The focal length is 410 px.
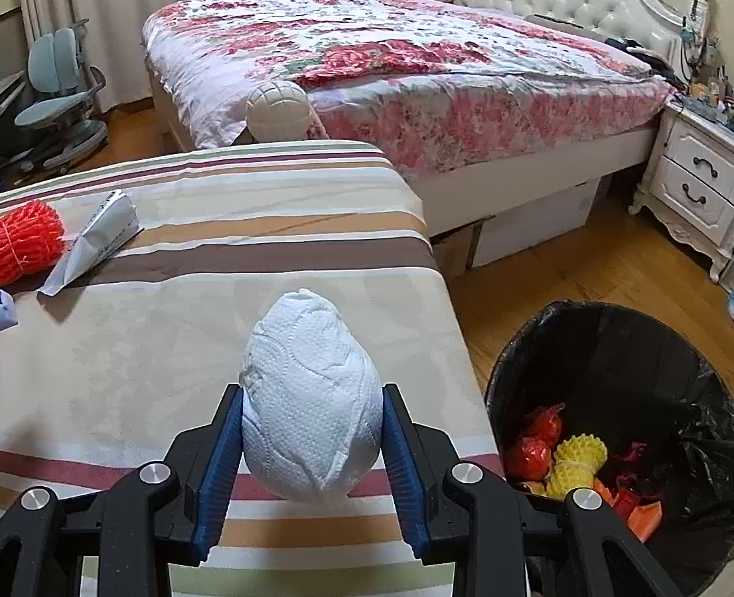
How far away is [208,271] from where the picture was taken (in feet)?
0.764

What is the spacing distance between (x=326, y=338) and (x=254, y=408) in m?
0.027

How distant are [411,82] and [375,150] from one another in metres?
0.358

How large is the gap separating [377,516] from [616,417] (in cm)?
30.4

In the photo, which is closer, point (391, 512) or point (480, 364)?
point (391, 512)

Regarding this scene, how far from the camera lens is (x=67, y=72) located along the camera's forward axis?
1.550 m

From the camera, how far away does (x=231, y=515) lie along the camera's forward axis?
13.6cm

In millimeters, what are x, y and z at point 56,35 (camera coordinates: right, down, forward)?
(-1628, -1461, 1392)

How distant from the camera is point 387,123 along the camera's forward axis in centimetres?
64.4

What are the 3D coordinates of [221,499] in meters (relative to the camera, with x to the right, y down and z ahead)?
(-0.031, 0.045, 0.079)

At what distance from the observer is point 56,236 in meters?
0.232

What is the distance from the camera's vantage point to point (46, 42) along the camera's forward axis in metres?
1.395

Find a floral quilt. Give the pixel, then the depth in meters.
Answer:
(379, 46), 0.666 meters

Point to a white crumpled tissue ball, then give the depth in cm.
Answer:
[309, 398], 10.0 cm

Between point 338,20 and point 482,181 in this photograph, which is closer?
point 482,181

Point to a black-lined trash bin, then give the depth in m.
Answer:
(624, 431), 0.324 m

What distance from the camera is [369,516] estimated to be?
0.142m

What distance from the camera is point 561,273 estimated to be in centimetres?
121.7

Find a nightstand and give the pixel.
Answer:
(711, 186)

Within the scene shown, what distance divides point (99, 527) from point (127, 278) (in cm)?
20.5

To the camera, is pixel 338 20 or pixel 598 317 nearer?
pixel 598 317
